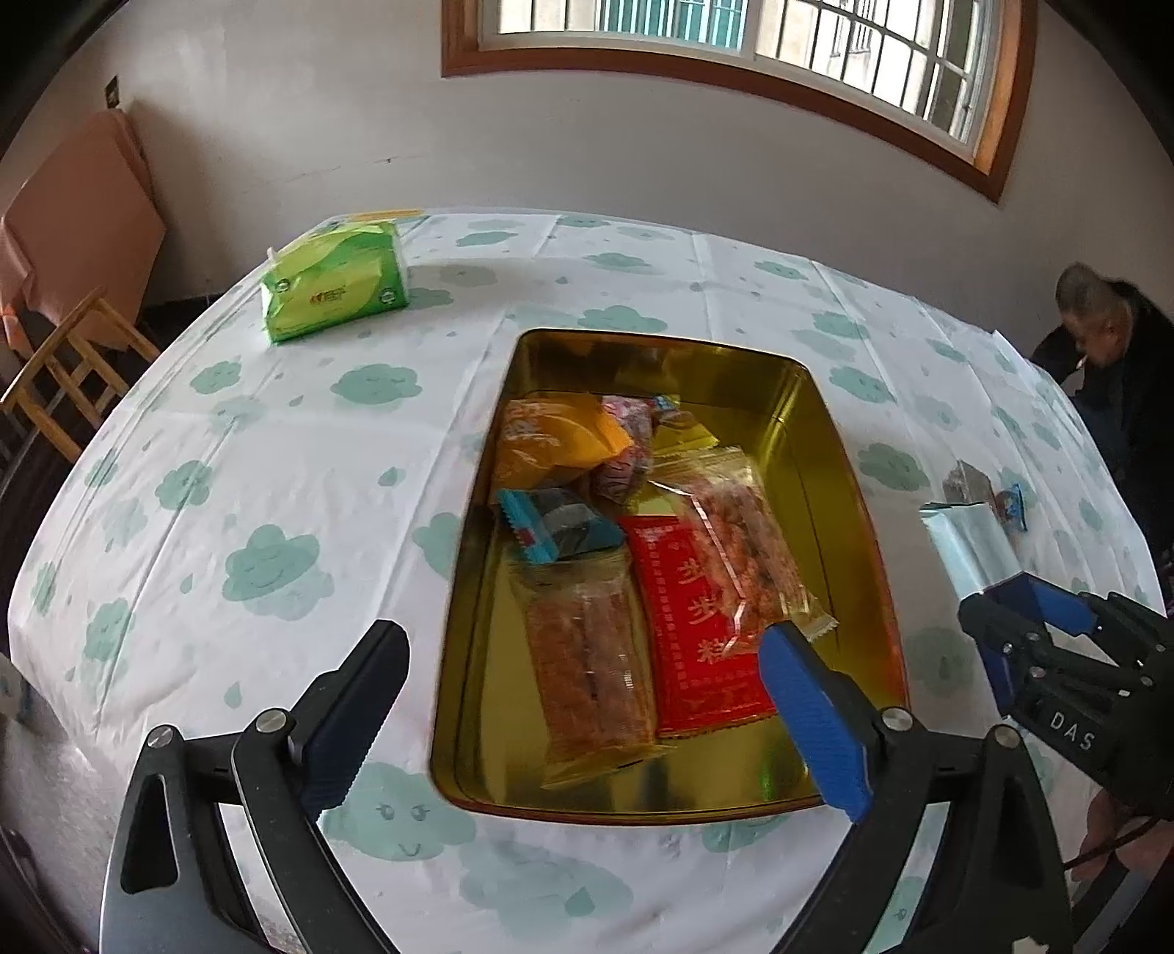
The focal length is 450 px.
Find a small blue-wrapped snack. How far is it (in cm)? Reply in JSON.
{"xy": [556, 525], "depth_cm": 19.2}
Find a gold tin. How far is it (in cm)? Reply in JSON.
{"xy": [760, 402], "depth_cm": 27.6}
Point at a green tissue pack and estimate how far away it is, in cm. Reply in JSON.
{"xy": [340, 273], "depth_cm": 30.5}
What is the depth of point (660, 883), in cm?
13.0
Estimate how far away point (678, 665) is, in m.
0.17
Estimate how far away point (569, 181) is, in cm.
97.4
